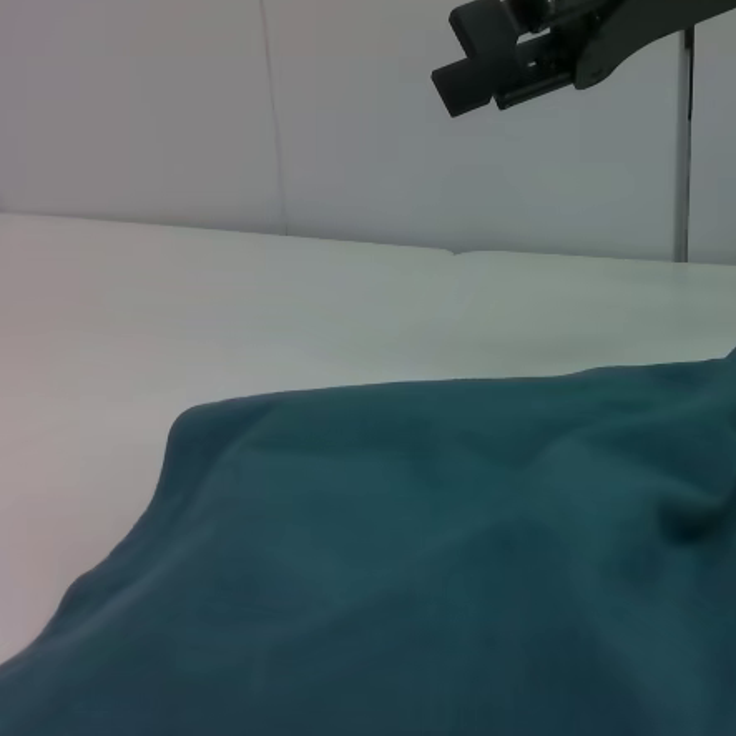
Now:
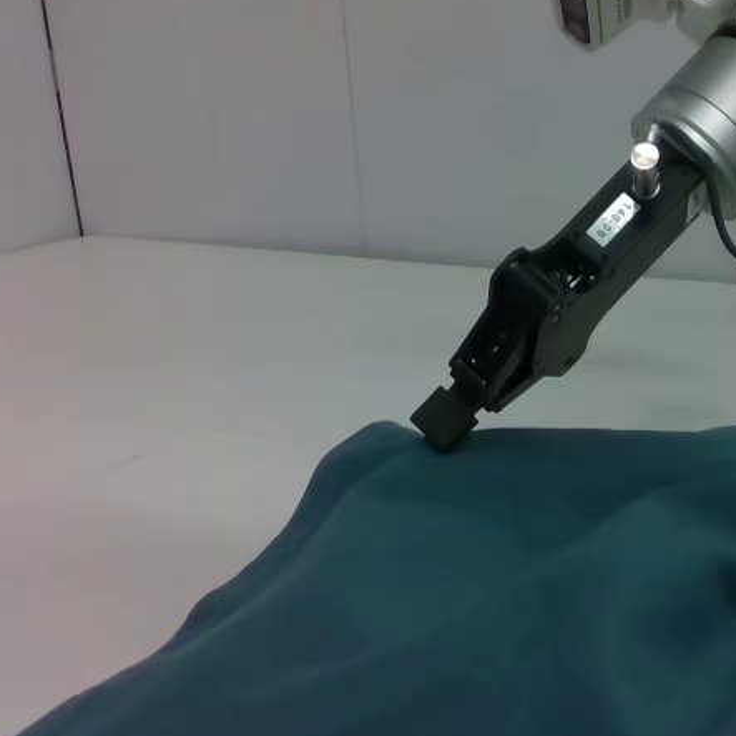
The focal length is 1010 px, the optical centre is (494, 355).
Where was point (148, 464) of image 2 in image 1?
[30, 457]
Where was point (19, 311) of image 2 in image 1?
out of view
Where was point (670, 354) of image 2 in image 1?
[603, 333]
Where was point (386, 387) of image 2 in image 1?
[300, 371]
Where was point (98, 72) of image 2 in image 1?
[1, 39]
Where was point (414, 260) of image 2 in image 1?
[341, 237]
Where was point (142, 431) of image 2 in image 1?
[27, 420]
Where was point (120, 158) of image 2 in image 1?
[26, 131]
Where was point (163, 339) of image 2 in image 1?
[62, 321]
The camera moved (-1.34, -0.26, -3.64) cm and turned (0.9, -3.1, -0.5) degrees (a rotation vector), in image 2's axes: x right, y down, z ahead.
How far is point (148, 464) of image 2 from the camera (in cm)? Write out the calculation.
Same point in image 1: (30, 457)
Lens distortion: small
Corrected for the turn = (30, 457) rotated by (-0.9, 3.1, 0.5) degrees = (93, 467)
Disparity in x = 93 - 148 = -55 px
Pixels from centre = 93 - 494 = -401 px
Depth = (focal length * move right - pixels from centre * move ahead) / disparity = (1010 * (-1.34) - (-401) * (-3.64)) / (-55) = (-1353.4 - 1459.64) / (-55) = -2813.04 / (-55) = 51.1 cm
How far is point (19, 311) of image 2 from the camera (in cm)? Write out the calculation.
Same point in image 1: out of view, so can't triangulate
Estimated depth ~ 84.2 cm
